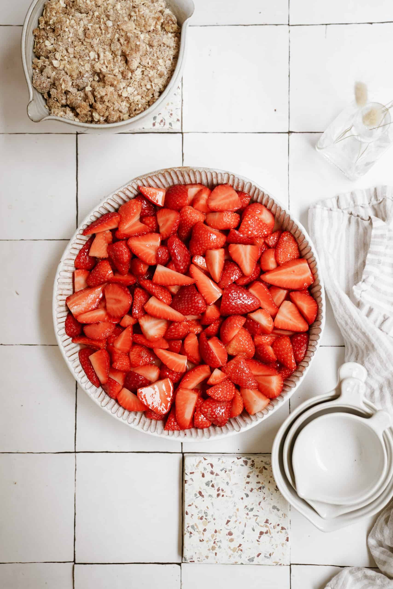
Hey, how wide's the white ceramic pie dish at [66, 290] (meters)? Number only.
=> 0.266
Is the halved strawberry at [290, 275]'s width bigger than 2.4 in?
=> no
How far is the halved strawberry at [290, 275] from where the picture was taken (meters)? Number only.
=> 0.580
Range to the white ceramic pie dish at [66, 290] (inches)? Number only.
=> 23.7
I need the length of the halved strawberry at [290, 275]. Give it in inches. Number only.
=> 1.9
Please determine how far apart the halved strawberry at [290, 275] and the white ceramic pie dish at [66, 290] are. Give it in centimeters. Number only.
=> 22.4
